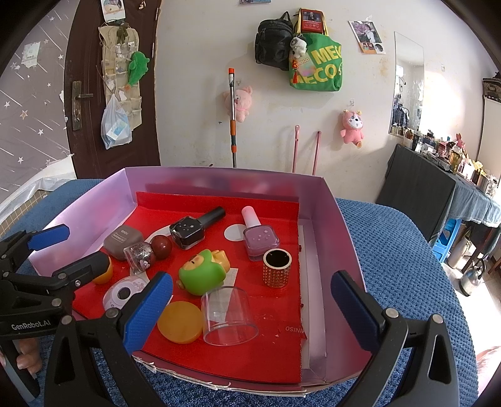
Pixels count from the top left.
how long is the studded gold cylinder I'd put the studded gold cylinder at 1.5 inches.
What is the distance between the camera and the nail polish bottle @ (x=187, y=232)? 8.3 inches or so.
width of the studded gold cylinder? My estimate is 0.9 inches.
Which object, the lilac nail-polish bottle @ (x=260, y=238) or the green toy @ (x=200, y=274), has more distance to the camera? The lilac nail-polish bottle, I'd say.
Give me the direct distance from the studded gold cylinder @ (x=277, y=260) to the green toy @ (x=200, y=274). It comes to 2.8 inches.
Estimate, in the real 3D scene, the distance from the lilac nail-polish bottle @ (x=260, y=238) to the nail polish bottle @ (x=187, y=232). It's about 3.3 inches.
